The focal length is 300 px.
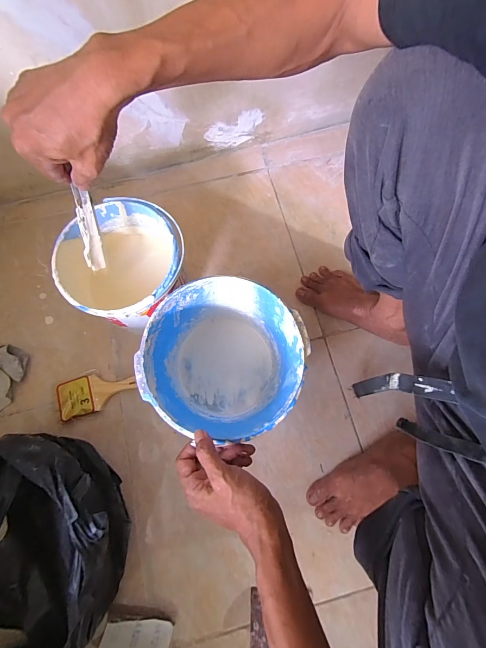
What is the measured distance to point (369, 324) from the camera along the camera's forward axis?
56.0 centimetres

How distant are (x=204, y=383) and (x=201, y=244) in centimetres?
28.5

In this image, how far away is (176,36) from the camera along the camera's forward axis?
0.229 m

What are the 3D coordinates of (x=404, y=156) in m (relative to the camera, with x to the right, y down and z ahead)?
(0.140, -0.146, 0.258)

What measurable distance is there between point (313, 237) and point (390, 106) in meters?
0.398

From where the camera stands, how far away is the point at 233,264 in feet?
2.026

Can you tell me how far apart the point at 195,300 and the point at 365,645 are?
0.582 metres

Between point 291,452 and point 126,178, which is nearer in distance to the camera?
point 291,452

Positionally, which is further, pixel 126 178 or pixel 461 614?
pixel 126 178

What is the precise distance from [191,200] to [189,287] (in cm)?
32.6

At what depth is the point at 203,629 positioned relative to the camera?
497 mm

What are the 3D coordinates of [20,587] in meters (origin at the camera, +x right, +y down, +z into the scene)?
(-0.260, 0.305, 0.365)

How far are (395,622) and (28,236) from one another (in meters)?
0.792

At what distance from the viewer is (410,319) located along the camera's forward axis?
0.421 meters

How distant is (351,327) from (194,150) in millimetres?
498

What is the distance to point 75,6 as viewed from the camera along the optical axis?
354 mm

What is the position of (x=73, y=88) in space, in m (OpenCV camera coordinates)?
(-0.137, -0.191, 0.226)

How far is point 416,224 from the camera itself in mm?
291

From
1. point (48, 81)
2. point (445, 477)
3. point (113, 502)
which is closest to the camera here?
point (48, 81)

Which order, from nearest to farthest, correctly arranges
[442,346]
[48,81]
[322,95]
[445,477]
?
1. [48,81]
2. [445,477]
3. [442,346]
4. [322,95]

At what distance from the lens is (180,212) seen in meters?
0.637

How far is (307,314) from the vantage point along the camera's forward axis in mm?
604

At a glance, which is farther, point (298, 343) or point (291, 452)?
point (291, 452)
